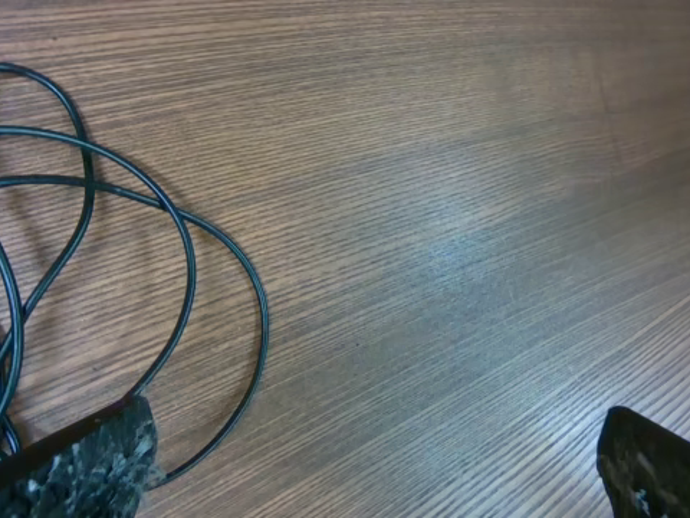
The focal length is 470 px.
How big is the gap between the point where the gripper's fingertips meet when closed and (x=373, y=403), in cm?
15.4

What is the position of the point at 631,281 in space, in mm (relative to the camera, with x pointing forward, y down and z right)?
(341, 17, 221)

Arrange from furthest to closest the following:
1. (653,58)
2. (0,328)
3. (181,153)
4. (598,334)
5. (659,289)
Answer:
(653,58) > (659,289) > (598,334) > (181,153) > (0,328)

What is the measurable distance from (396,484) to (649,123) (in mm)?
351

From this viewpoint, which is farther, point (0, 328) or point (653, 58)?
point (653, 58)

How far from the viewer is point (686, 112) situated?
39.7 centimetres

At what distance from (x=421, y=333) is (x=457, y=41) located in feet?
0.609

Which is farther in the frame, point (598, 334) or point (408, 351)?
point (598, 334)

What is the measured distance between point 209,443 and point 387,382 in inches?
3.62

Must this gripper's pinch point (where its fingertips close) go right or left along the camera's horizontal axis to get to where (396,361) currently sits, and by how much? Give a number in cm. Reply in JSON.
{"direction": "right", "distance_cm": 2.1}

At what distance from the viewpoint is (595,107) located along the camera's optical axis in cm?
34.3

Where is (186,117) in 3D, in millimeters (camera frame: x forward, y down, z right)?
(219, -65, -72)

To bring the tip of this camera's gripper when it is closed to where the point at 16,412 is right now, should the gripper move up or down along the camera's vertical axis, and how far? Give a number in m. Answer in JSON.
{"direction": "down", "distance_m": 0.024}

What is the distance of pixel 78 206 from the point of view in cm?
19.9

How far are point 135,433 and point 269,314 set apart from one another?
13.4 centimetres

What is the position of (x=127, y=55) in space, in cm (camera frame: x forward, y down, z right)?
(21.2, -8.9, -9.5)

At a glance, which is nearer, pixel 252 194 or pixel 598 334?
pixel 252 194

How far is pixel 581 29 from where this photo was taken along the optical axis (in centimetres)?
34.5

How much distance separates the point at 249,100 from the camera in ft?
0.762

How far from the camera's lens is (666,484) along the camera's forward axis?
0.070 metres

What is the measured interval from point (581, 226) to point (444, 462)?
190 millimetres

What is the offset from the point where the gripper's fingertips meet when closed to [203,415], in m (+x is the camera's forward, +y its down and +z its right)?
(0.115, 0.035, -0.069)

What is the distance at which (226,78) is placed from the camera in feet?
0.750

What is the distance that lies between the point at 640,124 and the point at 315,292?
0.316 meters

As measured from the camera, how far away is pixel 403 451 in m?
0.247

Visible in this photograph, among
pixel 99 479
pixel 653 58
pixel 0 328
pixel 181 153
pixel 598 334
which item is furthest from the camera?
pixel 653 58

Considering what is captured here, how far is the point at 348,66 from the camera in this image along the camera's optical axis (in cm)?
25.7
